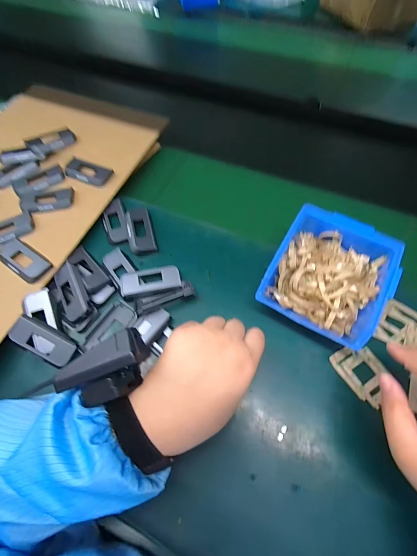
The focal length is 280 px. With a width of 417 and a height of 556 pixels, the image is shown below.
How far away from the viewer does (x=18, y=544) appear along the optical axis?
0.682 feet

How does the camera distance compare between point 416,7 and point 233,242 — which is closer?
point 233,242

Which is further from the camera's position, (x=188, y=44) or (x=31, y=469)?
(x=188, y=44)

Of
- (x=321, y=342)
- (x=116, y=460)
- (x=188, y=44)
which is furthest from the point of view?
(x=188, y=44)

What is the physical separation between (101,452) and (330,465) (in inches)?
8.97

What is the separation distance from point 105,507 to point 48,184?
0.414 metres

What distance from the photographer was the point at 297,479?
28.1 centimetres

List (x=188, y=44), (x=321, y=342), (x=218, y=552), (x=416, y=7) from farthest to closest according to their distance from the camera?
(x=188, y=44) > (x=416, y=7) > (x=321, y=342) > (x=218, y=552)

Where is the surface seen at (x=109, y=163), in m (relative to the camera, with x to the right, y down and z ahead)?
(-0.152, -0.176, 0.437)

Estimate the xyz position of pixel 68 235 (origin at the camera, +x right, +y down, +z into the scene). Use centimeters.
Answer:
(-18.9, -5.8, 38.5)

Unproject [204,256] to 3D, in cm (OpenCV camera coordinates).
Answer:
(-0.6, -3.0, 39.1)

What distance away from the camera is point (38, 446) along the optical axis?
0.663 feet

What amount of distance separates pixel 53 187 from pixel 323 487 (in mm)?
504

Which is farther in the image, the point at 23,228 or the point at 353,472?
the point at 23,228

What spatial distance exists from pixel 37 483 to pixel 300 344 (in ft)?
0.881

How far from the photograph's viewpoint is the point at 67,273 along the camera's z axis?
362 millimetres

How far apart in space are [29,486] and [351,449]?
0.289 metres

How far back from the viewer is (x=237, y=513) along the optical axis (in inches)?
10.57

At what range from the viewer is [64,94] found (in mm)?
529

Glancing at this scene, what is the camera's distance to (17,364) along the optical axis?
1.084 feet

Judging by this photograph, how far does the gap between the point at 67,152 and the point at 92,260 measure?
0.201 meters

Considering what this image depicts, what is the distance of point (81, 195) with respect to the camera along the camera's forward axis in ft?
1.364

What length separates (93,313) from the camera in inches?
14.01
